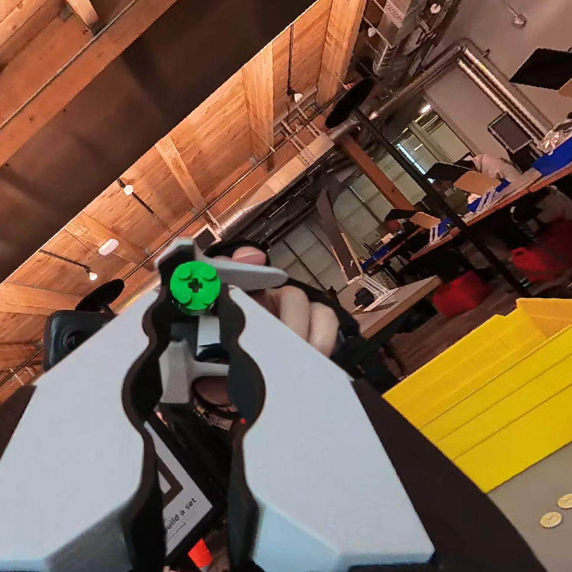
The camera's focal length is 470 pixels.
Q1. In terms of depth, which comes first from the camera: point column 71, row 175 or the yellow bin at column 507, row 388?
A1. the yellow bin at column 507, row 388

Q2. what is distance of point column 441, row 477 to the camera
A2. 0.08 meters

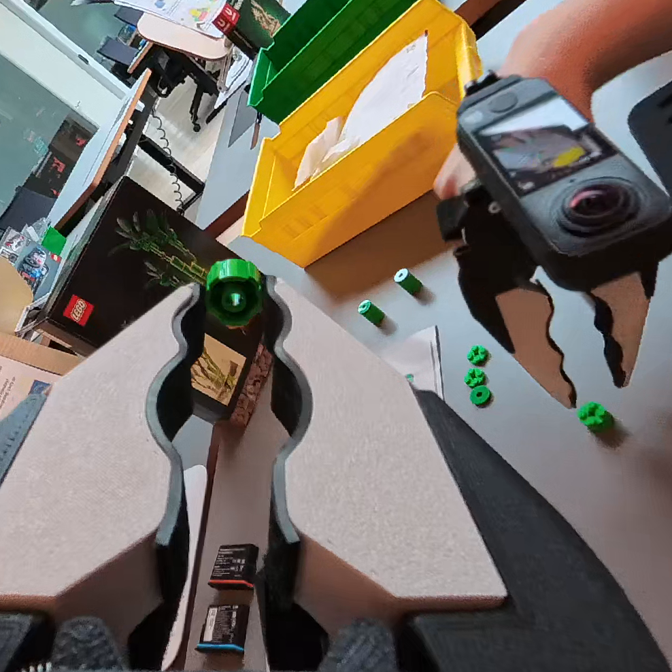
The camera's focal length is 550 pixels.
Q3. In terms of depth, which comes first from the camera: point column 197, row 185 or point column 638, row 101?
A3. point column 638, row 101

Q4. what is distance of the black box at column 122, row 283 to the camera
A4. 0.56 meters

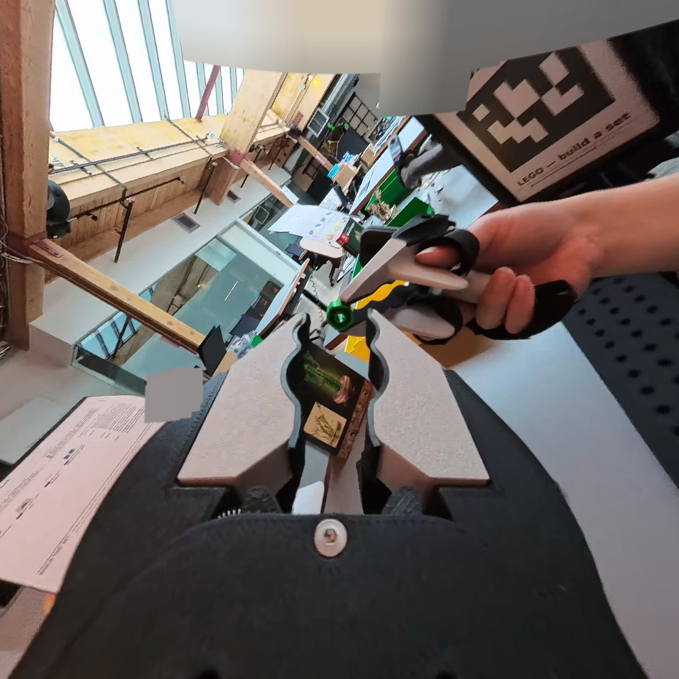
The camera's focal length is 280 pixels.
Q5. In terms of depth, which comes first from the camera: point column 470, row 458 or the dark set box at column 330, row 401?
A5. point column 470, row 458

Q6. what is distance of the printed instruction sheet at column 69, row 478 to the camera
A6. 0.45 meters

